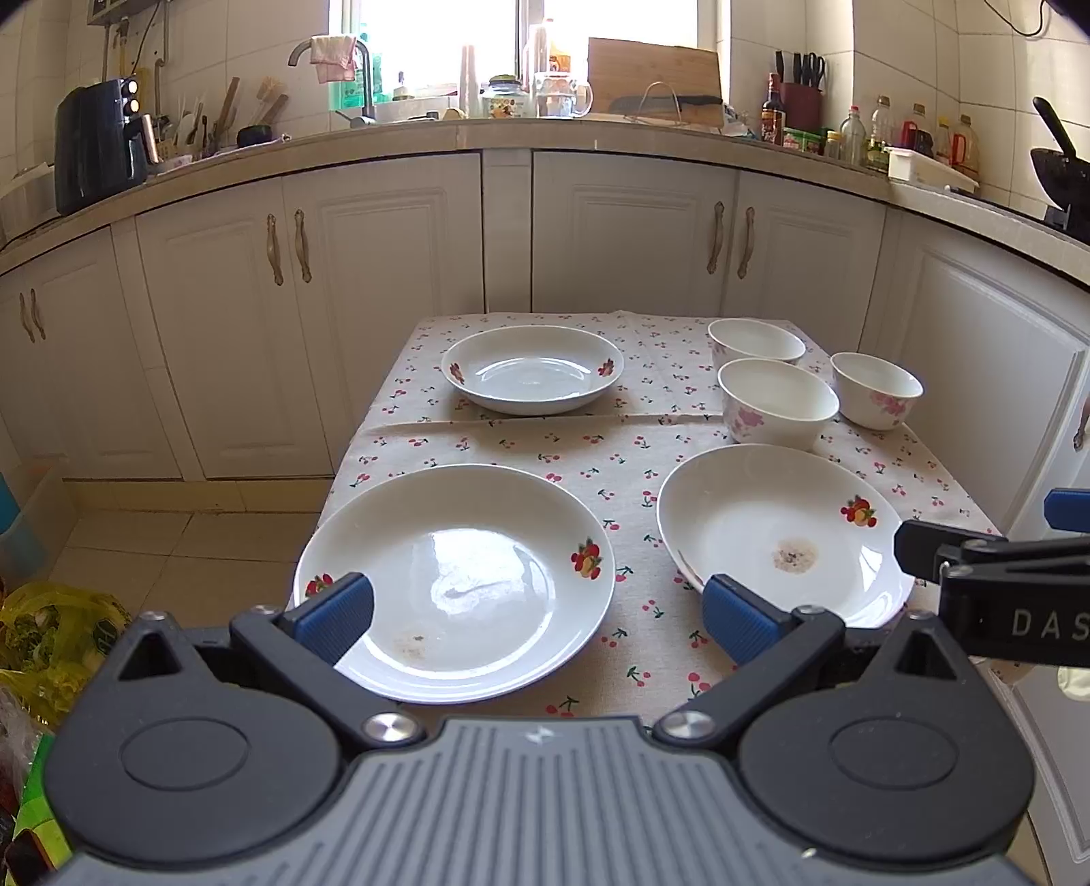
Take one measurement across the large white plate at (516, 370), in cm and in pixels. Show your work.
Real span ≈ 17.8 cm
Opposite edges: (442, 370), (623, 370)
Apparent span = 623 − 442 = 181 px
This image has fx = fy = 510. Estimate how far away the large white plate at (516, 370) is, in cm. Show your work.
Depth = focal length × real span / apparent span = 510 × 17.8 / 181 = 50.2 cm
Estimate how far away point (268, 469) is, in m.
1.097
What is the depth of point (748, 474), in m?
0.359
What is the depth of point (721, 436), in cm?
43.9
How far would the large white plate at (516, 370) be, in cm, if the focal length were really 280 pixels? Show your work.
Depth = focal length × real span / apparent span = 280 × 17.8 / 181 = 27.5 cm
